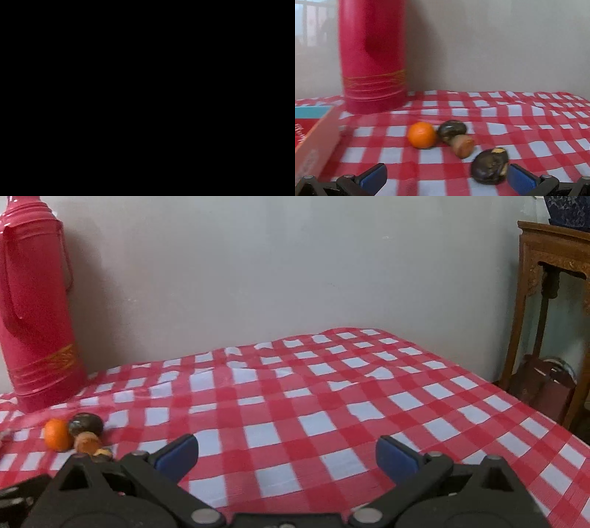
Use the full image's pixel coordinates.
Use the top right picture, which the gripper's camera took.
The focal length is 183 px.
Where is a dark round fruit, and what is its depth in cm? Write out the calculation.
Position in the image: (451, 130)
Edges: (438, 138), (463, 123)
Size in pixels = sqrt((463 - 438)^2 + (138 - 123)^2) = 29 px
Physical size ≈ 4.1 cm
Distance from the camera = focal length * physical size / size in pixels = 183 * 4.1 / 29 = 25.9 cm
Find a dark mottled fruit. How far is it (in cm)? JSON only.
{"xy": [489, 167], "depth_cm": 19.7}
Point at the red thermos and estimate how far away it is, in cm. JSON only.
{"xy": [373, 38], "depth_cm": 27.4}
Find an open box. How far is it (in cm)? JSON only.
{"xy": [313, 145], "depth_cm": 17.7}
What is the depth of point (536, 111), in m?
0.36
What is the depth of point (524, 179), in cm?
10.7
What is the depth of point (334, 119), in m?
0.24
